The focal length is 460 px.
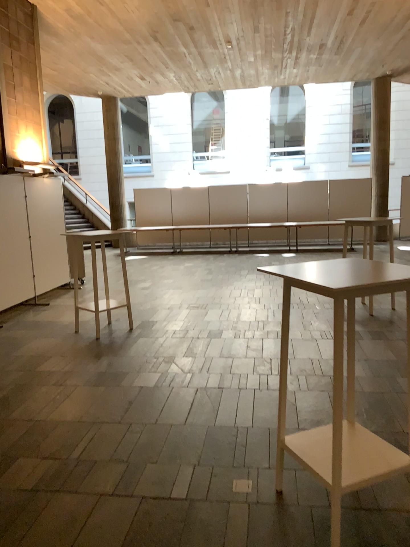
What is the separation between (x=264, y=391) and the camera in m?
3.61

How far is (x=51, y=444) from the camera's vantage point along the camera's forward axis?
290 cm

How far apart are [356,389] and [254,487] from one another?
4.79 feet

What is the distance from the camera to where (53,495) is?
94.1 inches

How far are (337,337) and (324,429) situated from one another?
85 cm

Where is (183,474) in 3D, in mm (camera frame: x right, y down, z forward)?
(-114, 1154, 2549)

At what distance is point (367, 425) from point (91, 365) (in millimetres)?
2482

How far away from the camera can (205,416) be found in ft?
10.5

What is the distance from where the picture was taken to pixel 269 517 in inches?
86.3

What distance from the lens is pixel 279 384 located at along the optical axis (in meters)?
2.23

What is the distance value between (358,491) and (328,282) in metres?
1.10

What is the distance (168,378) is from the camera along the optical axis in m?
3.92

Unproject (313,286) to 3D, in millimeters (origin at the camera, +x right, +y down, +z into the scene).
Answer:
(482, 83, 2002)

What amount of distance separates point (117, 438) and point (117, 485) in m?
0.50

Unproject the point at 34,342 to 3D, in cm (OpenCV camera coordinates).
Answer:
(-186, 81, 499)

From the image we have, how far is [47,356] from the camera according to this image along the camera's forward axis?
14.8 feet

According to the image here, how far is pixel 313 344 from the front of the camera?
15.1 ft

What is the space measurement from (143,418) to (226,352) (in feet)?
4.79
